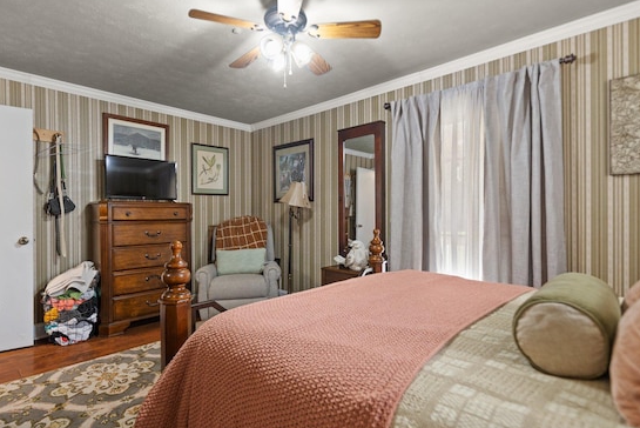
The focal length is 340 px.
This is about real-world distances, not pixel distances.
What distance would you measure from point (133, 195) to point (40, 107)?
3.75 ft

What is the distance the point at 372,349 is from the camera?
0.98 metres

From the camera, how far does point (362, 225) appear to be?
3706mm

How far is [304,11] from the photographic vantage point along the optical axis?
2.19m

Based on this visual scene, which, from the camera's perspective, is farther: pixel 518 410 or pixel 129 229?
pixel 129 229

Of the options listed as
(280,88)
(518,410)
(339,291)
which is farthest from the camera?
(280,88)

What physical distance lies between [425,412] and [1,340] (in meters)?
3.51

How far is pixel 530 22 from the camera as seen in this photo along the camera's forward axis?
245cm

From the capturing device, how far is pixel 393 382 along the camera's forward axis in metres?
0.81

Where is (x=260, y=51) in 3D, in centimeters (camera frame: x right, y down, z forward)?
(-37, -98, 206)

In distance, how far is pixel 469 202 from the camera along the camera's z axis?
291cm

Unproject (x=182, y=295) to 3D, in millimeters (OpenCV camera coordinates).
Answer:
(-620, 367, 1489)

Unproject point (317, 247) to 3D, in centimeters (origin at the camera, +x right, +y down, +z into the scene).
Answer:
(-4, 41, 411)

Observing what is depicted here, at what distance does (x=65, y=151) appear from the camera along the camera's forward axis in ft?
10.7

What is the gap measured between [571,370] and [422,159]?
8.14 ft

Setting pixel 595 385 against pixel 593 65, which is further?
pixel 593 65

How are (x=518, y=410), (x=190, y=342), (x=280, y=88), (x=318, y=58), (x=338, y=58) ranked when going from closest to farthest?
(x=518, y=410), (x=190, y=342), (x=318, y=58), (x=338, y=58), (x=280, y=88)

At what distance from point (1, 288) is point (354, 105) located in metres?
3.66

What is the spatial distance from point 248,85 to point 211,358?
2.90 meters

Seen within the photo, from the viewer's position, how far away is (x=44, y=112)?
3137 mm

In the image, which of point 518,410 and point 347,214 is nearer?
point 518,410

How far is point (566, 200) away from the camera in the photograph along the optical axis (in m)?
2.54

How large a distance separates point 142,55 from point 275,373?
2.79m
